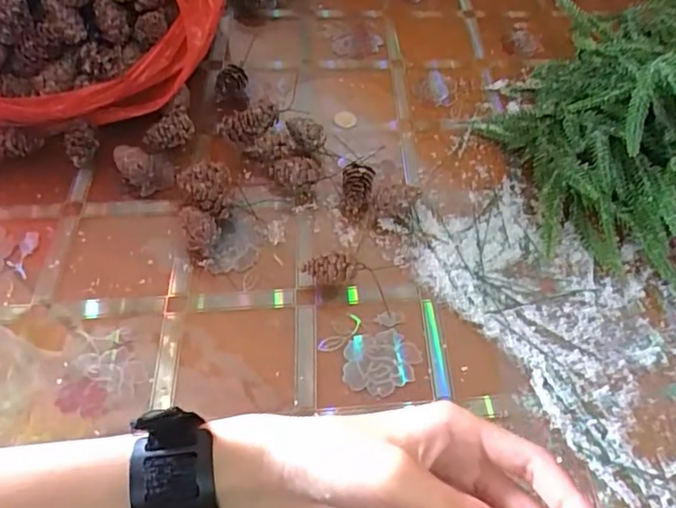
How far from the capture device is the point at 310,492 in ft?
0.754

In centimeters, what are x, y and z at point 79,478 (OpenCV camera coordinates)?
(-11.1, 9.7, 24.4)

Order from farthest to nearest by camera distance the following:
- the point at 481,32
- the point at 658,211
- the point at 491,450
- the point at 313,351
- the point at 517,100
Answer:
the point at 481,32, the point at 517,100, the point at 658,211, the point at 313,351, the point at 491,450

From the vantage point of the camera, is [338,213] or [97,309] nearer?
[97,309]

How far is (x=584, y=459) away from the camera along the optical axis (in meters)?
0.319

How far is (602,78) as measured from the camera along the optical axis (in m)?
0.444

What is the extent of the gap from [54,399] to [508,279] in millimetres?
294

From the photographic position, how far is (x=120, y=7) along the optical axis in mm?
396

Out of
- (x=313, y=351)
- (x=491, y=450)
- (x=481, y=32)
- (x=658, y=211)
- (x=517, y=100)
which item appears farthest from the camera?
(x=481, y=32)

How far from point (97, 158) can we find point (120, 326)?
146mm

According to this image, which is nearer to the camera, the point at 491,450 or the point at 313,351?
the point at 491,450

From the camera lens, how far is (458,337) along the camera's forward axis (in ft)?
1.181

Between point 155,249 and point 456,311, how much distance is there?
0.673 feet

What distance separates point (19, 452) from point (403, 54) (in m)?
0.439

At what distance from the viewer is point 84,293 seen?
36.0 cm

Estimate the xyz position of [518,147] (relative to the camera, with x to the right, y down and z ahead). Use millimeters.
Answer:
(144, -85, 452)

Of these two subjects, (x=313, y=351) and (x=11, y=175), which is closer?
(x=313, y=351)

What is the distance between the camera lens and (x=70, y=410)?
32.1 cm

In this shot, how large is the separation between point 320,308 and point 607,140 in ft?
0.818

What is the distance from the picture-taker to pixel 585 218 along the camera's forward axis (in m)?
0.411

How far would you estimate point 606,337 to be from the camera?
1.202 feet

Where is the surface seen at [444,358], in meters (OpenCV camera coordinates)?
(0.066, 0.065, 0.351)

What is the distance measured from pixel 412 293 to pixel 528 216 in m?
0.115
